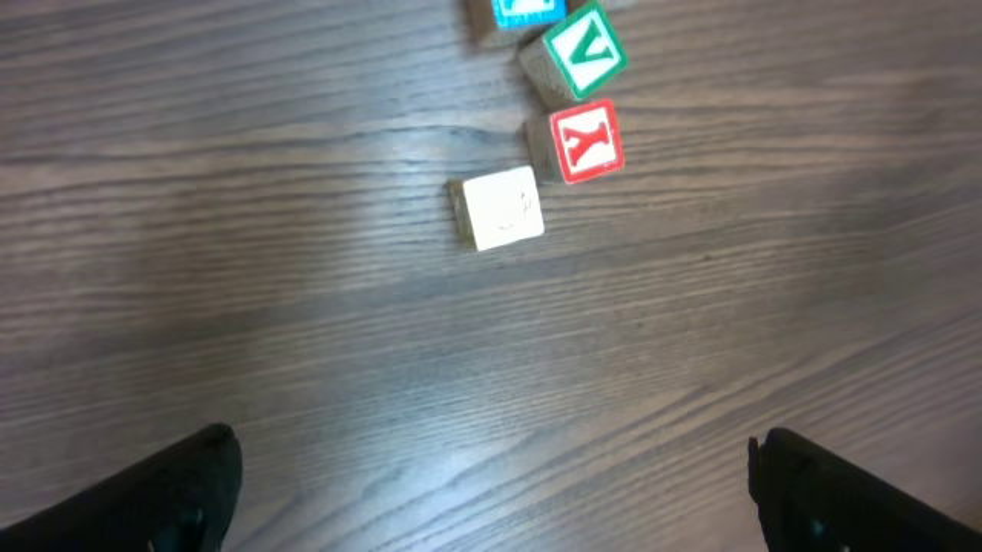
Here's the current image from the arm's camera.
Q: How far does the arm still need to advance before the fingertips are even with the small red-framed wooden cube @ (x=574, y=137)?
A: 0.144 metres
Q: What's the lateral misalignment of the whitish wooden cube @ (x=496, y=198) relative to the jaws?
A: 0.002 metres right
Q: What's the horizontal offset of the small red-framed wooden cube @ (x=574, y=137) from the tool tip in this view?
A: 0.035 metres right
Q: Is the whitish wooden cube @ (x=496, y=198) higher or lower than the gripper's aim point in the wrist camera, and by what distance?
A: 0.011 metres up
Q: Forward distance along the approach axis, fingertips to the whitish wooden cube @ (x=496, y=198)?
A: 0.128 metres
